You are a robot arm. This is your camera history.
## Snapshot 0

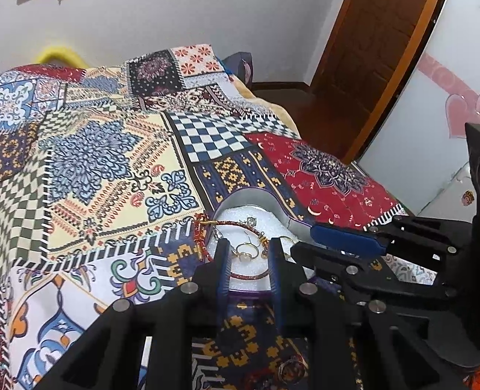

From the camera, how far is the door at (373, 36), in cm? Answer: 119.5
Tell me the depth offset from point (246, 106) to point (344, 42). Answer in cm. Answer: 94.5
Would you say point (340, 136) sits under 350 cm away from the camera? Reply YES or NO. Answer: YES
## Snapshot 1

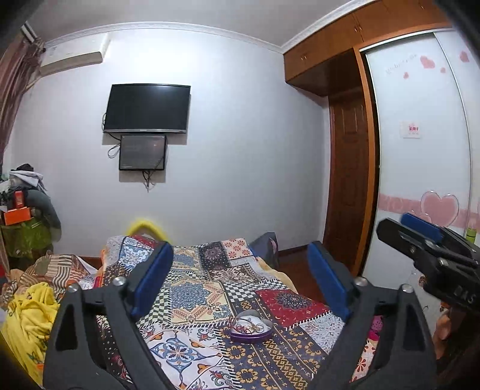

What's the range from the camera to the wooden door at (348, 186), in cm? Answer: 184.9
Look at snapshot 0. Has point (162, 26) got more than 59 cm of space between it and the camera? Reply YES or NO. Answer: YES
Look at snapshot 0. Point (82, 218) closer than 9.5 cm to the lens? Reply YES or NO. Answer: NO
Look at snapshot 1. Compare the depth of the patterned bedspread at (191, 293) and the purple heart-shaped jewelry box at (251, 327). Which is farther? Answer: patterned bedspread
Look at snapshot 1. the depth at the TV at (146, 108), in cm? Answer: 125.3
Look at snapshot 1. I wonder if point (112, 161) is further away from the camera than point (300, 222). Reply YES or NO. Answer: NO
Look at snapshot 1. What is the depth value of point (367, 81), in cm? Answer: 90.8
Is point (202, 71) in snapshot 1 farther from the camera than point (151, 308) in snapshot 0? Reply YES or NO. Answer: YES
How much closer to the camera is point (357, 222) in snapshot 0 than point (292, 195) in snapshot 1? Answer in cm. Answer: 178.9
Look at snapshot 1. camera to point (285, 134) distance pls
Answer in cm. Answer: 188.9
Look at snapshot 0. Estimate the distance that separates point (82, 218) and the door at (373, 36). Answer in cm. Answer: 198.1
